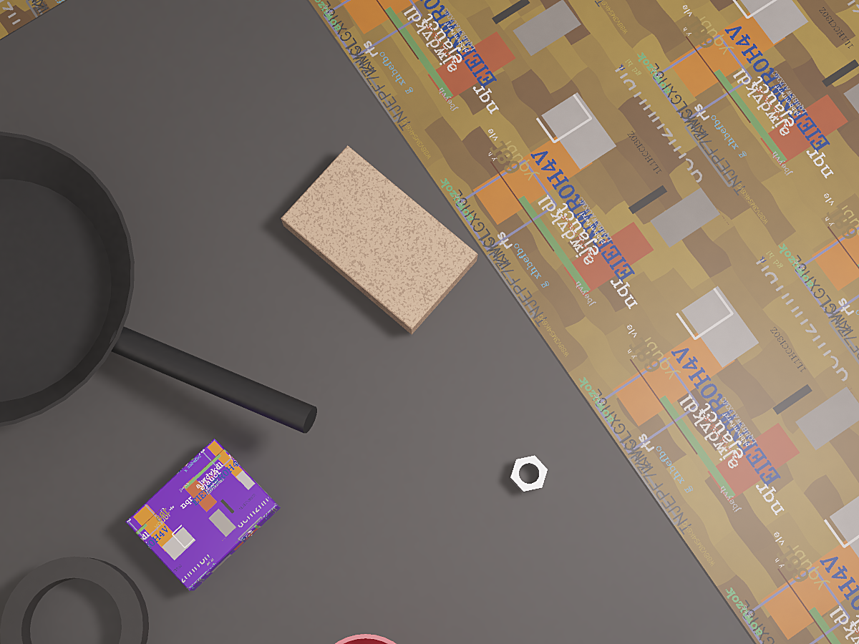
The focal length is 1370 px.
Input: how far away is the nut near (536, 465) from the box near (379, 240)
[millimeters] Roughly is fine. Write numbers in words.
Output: two hundred nineteen millimetres
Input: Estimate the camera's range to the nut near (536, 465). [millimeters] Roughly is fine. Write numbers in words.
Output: one thousand eighty-one millimetres
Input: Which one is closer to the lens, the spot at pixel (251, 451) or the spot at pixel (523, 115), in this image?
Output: the spot at pixel (251, 451)
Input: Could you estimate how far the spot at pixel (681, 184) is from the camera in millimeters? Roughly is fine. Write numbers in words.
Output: one thousand seven hundred ninety-six millimetres
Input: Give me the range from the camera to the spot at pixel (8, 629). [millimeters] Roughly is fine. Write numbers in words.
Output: one thousand forty-three millimetres
